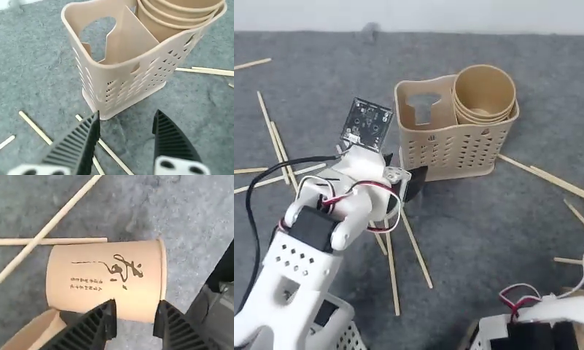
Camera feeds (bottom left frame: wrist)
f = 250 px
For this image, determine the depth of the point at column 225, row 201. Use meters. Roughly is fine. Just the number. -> 0.26
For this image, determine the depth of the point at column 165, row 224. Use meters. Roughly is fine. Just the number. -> 0.25
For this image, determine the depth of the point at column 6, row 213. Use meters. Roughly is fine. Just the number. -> 0.23
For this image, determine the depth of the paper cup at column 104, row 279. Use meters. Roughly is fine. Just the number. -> 0.18
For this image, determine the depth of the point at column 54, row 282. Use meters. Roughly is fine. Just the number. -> 0.19
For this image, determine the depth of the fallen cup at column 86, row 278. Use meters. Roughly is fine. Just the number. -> 0.18
